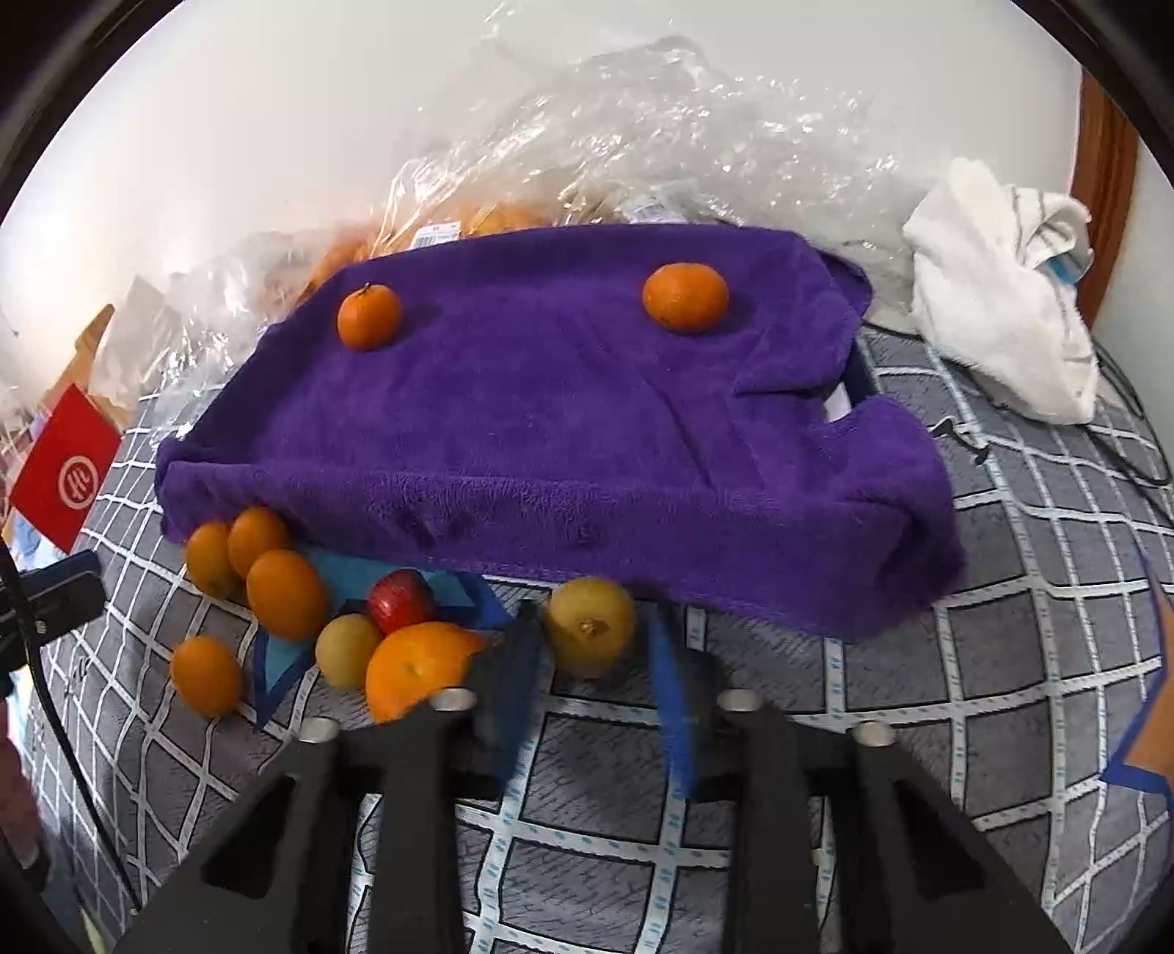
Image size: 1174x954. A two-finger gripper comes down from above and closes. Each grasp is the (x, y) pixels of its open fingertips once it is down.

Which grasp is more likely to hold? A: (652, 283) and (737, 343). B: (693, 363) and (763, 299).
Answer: A

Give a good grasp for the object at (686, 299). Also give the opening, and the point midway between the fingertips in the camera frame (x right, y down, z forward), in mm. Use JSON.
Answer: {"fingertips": [[631, 307], [740, 321]], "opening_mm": 55, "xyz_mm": [43, -92, 206]}

